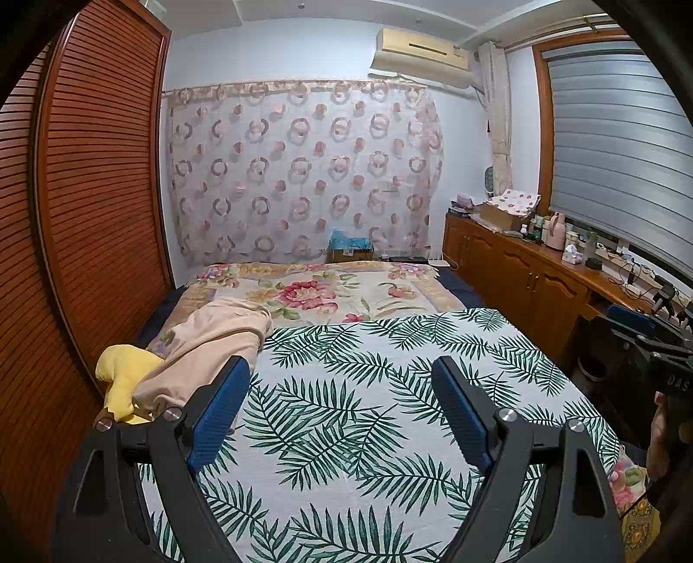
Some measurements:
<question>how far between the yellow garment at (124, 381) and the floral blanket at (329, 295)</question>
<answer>0.921 m</answer>
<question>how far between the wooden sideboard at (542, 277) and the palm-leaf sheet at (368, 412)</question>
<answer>1.454 m</answer>
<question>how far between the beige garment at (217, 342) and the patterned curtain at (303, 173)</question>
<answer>1.836 m</answer>
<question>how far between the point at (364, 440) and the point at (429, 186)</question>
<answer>2.200 m</answer>
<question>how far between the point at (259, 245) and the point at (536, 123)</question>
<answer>2.498 m</answer>
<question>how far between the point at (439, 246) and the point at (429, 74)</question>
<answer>1.590 m</answer>
